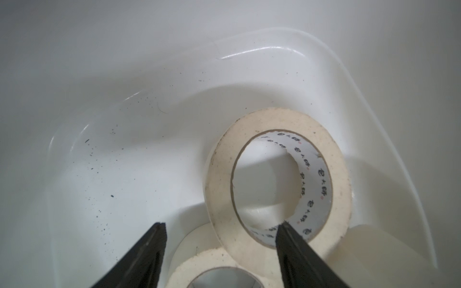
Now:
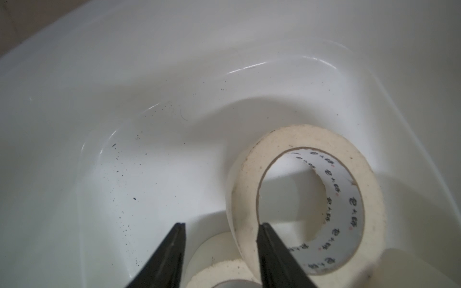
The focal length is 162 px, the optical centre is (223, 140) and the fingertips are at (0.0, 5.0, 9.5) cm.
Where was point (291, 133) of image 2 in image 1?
[256, 119]
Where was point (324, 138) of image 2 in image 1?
[288, 118]
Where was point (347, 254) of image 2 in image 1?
[320, 222]
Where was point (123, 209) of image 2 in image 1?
[100, 207]
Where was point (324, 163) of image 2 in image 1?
[292, 141]
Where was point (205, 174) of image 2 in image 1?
[184, 167]
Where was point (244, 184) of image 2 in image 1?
[216, 178]
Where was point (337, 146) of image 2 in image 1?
[300, 123]
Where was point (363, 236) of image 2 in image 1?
[332, 202]
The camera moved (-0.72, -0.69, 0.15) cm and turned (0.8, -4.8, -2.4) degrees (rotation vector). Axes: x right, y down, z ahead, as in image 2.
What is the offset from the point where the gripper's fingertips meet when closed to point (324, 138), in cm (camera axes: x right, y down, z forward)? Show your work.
Same point in image 1: (288, 118)
Lens distortion: small, but non-square pixels can throw off triangulation
Estimated depth ~ 12.0 cm
Right of the camera = (x - centre x) * depth / focal length = (324 - 223) * 12.0 / 162 = 7.5 cm
Down from the camera = (y - centre y) * depth / focal length = (138 - 140) * 12.0 / 162 = -0.1 cm
From the fingertips = (right, down, depth) - fingertips = (7.5, -0.1, 12.0) - (0.0, 5.0, 9.5) = (7.5, -5.1, 2.5) cm
Is that point where the fingertips would close? no
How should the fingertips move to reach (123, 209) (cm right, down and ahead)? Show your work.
Same point in image 1: (100, 207)
Lens distortion: small
Corrected for the turn = (100, 207) rotated by (-0.8, 4.8, 2.4) degrees = (117, 201)
Shift in y = 201 - 209 = -8 px, too small to triangulate
Estimated depth ~ 17.3 cm
Right of the camera ~ -10.8 cm
Down from the camera ~ 6.9 cm
From the fingertips = (right, down, depth) - fingertips = (-10.8, 6.9, 17.3) - (0.0, 5.0, 9.5) = (-10.8, 1.9, 7.8) cm
Is that point where the fingertips would close? no
